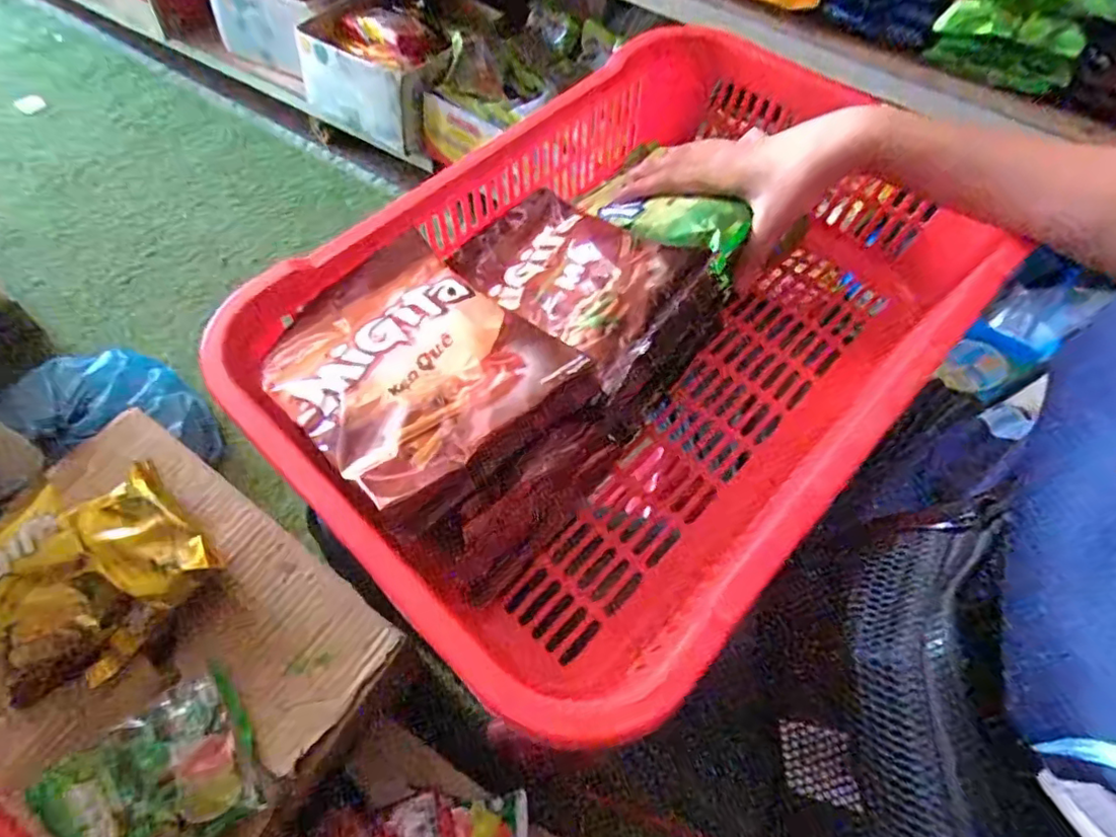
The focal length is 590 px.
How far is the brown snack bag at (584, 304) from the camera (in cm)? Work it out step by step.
Edge pixels: (506, 211), (690, 359)
Actual size ≈ 15.7 cm
Size in pixels = sqrt((690 - 506)^2 + (359 - 211)^2) = 236 px
Distance = focal length * actual size / size in pixels = 590 * 15.7 / 236 = 39.2 cm
